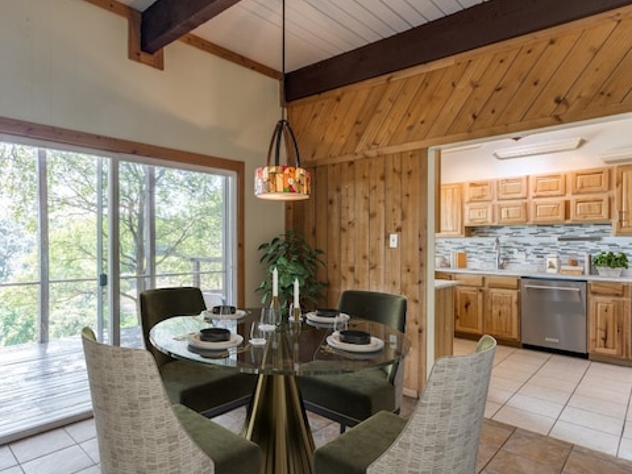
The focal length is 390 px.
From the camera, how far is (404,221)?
3.53 meters

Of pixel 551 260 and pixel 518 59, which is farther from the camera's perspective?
pixel 551 260

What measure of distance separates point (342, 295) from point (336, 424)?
0.93 meters

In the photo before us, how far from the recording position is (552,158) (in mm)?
5332

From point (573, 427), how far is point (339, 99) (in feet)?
10.6

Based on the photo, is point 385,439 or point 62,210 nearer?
point 385,439

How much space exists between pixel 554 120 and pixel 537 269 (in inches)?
130

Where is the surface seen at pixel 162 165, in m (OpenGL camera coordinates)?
(-1.29, 0.60, -3.19)

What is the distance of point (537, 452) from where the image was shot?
8.55 feet

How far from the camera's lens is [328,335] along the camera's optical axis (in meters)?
2.02

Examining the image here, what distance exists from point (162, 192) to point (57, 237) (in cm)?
88

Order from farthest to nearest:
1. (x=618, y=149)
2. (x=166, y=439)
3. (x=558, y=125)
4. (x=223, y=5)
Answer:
1. (x=618, y=149)
2. (x=558, y=125)
3. (x=223, y=5)
4. (x=166, y=439)

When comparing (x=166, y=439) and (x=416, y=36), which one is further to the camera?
(x=416, y=36)

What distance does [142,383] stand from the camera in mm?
1189

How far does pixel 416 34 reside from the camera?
3.31 metres

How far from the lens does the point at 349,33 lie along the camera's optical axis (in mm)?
3375

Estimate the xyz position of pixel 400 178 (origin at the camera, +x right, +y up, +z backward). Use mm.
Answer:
(722, 508, -3547)

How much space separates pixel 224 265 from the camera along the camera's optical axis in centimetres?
370

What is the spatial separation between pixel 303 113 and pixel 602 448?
3595 millimetres

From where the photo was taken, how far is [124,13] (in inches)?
113

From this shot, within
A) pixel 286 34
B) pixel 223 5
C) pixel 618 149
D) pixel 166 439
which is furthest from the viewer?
pixel 618 149

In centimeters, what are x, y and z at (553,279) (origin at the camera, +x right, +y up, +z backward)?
(268, -50, -481)

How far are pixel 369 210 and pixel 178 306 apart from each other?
1957mm
